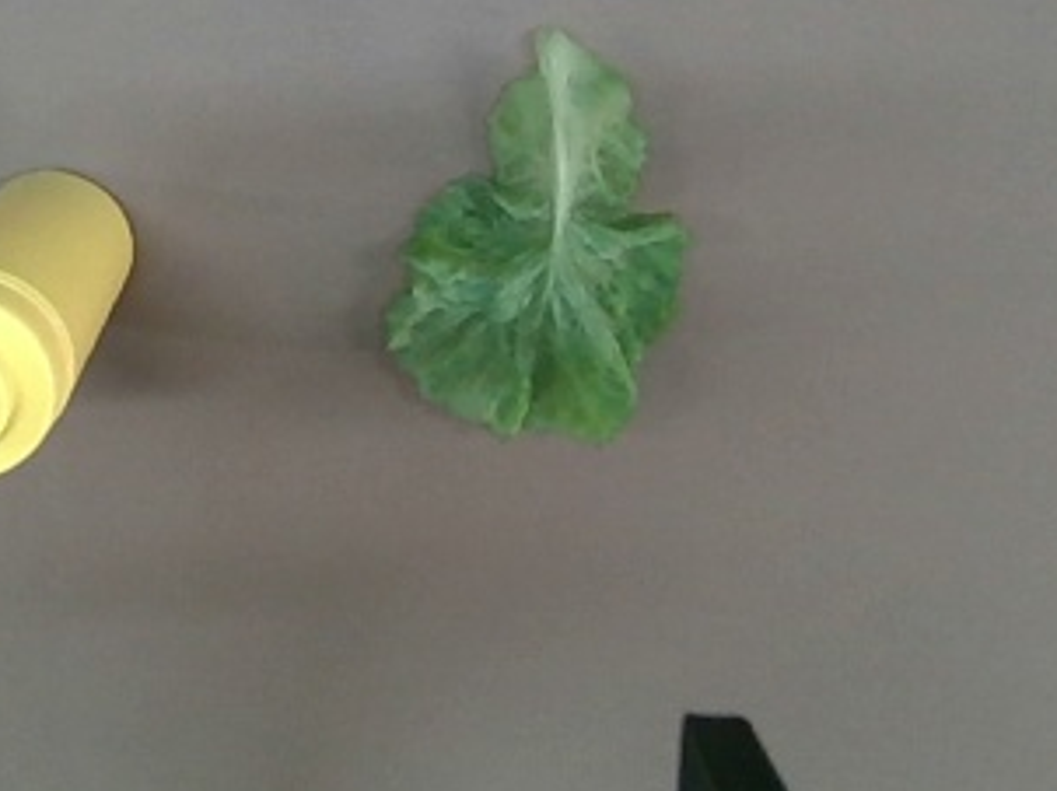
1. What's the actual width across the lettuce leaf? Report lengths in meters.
approximately 0.11 m
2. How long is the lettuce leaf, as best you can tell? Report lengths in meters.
approximately 0.15 m
